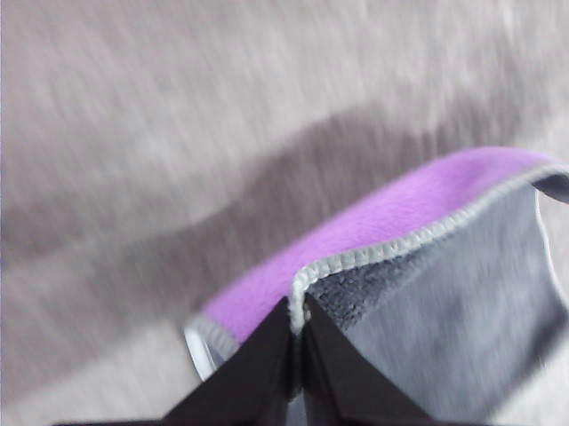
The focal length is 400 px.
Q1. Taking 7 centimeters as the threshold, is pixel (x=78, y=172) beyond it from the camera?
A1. Yes.

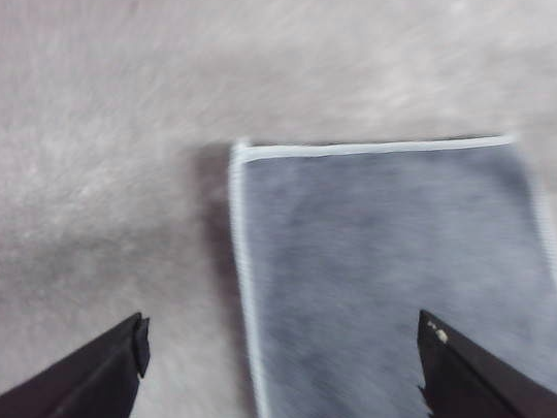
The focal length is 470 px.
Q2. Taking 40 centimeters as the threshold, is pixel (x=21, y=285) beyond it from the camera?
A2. No.

